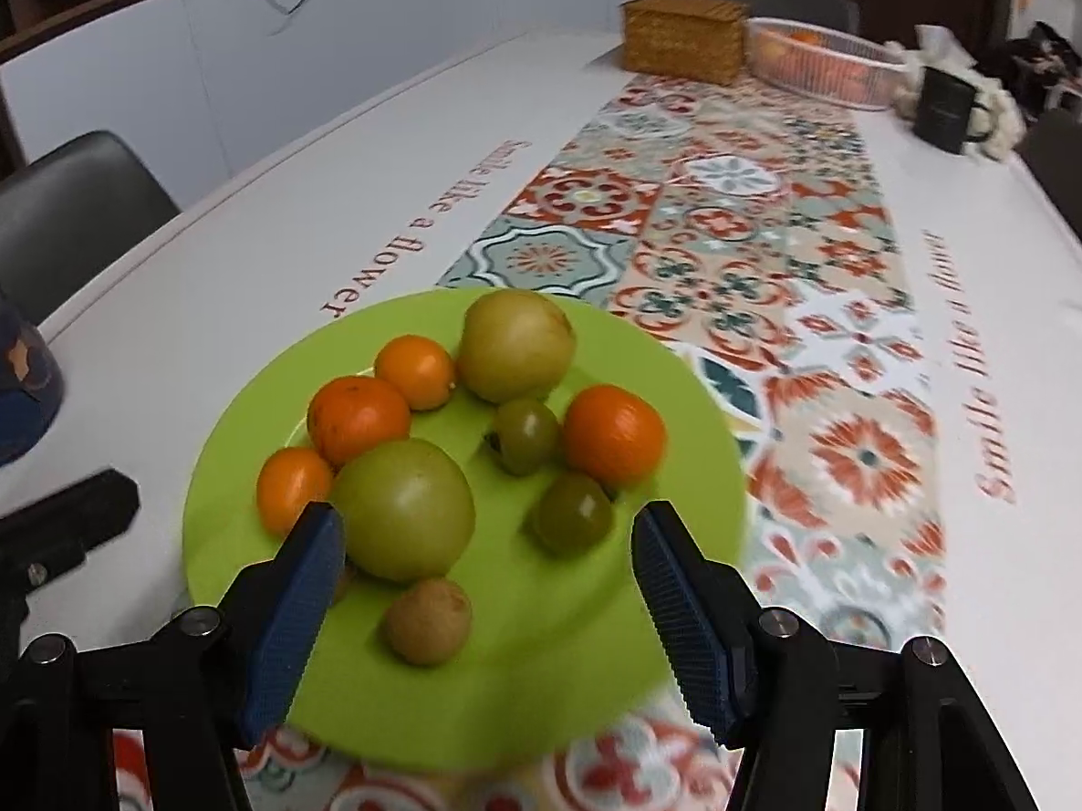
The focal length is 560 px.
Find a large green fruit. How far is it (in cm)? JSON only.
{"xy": [406, 503], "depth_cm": 16.7}
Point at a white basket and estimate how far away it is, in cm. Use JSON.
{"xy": [847, 70], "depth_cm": 56.0}
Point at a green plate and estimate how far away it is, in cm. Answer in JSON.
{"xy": [563, 650], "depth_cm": 16.0}
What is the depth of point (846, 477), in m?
0.21
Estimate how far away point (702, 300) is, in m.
0.30
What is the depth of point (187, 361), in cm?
29.9
